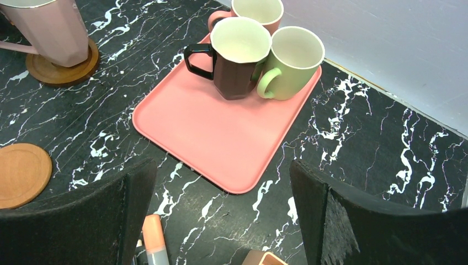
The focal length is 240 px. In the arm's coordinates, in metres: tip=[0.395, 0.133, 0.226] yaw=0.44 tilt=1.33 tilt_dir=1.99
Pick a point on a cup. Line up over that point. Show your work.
Cup: pixel (296, 56)
Where the gripper would land: (212, 212)
Error right in the image ≈ 0.123 m
Error up in the image ≈ 0.227 m
Image right, in the arm's axes = (cos(yaw), sin(yaw)) = (cos(0.44), sin(0.44)) = (0.905, 0.426)
Image up, in the arm's axes = (-sin(yaw), cos(yaw)) = (-0.426, 0.905)
Move = error right × image right + error up × image up = 0.123 × (0.905, 0.426) + 0.227 × (-0.426, 0.905) = (0.015, 0.258) m
Target = tip + move = (0.395, 0.133) + (0.015, 0.258) = (0.410, 0.391) m
Distance to move = √(0.015² + 0.258²) = 0.258 m
Lined up to begin with (within 0.02 m)? 0.258 ≥ 0.02, so no
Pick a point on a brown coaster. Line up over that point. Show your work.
Brown coaster: pixel (25, 159)
Where the gripper would land: (212, 212)
Error right in the image ≈ -0.261 m
Error up in the image ≈ 0.065 m
Image right, in the arm's axes = (cos(yaw), sin(yaw)) = (cos(0.44), sin(0.44)) = (0.905, 0.426)
Image up, in the arm's axes = (-sin(yaw), cos(yaw)) = (-0.426, 0.905)
Move = error right × image right + error up × image up = -0.261 × (0.905, 0.426) + 0.065 × (-0.426, 0.905) = (-0.264, -0.052) m
Target = tip + move = (0.395, 0.133) + (-0.264, -0.052) = (0.131, 0.081) m
Distance to move = √((-0.264)² + (-0.052)²) = 0.269 m
Lined up to begin with (within 0.02 m)? 0.269 ≥ 0.02, so no
